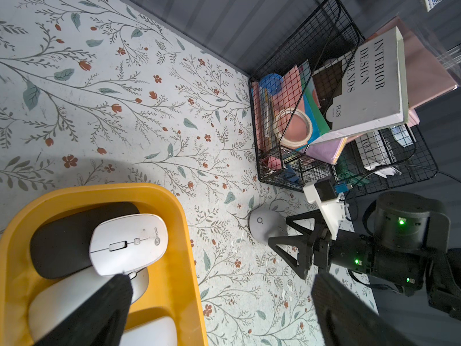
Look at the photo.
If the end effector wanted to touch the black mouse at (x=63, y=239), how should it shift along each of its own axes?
Left by 16.7 centimeters, down by 6.5 centimeters, forward by 9.3 centimeters.
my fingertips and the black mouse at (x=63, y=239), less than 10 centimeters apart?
No.
